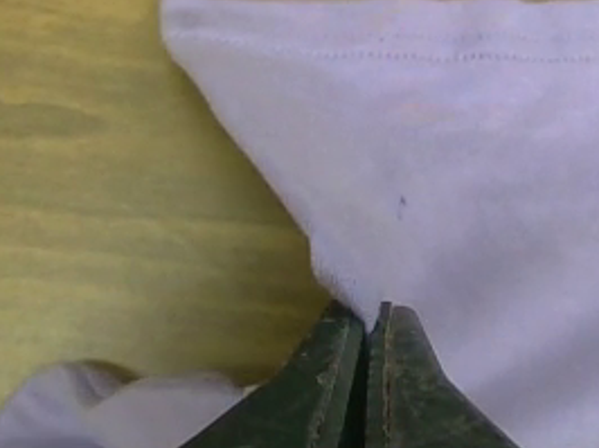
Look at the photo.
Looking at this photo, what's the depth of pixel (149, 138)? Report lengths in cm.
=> It's roughly 24.0 centimetres from the lens.
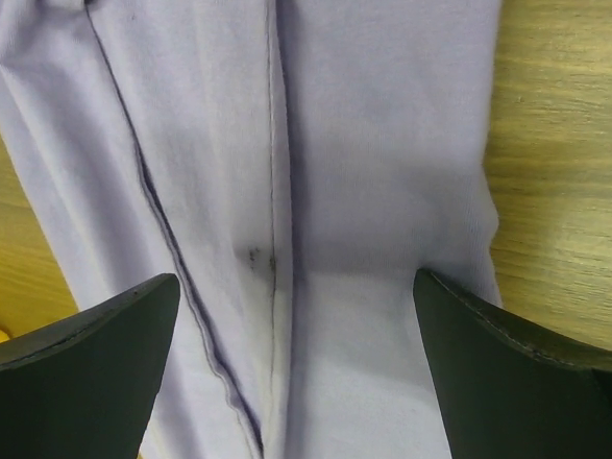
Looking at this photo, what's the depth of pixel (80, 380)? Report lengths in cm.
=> It's roughly 8.7 centimetres from the lens.
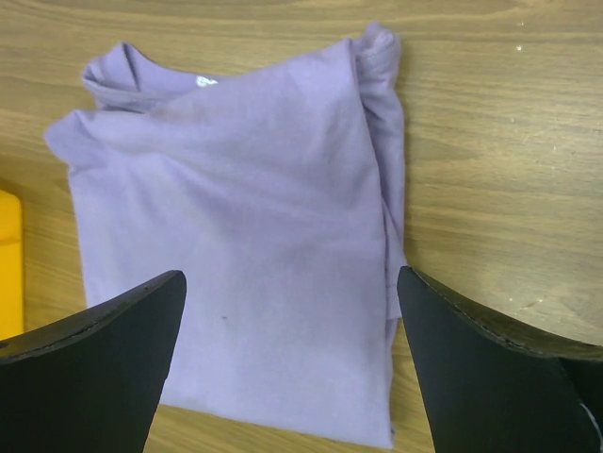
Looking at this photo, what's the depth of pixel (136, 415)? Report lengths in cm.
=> It's roughly 10.5 centimetres from the lens.
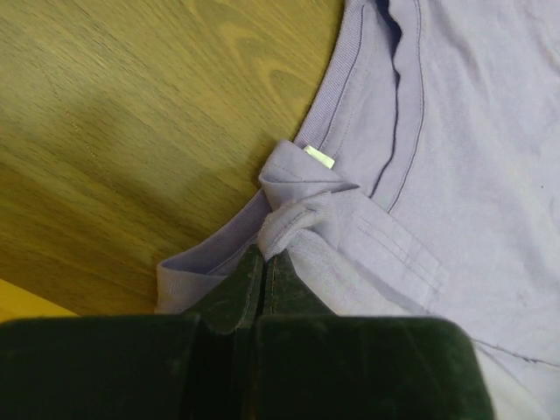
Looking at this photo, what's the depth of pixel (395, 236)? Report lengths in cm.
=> It's roughly 23.4 centimetres from the lens.
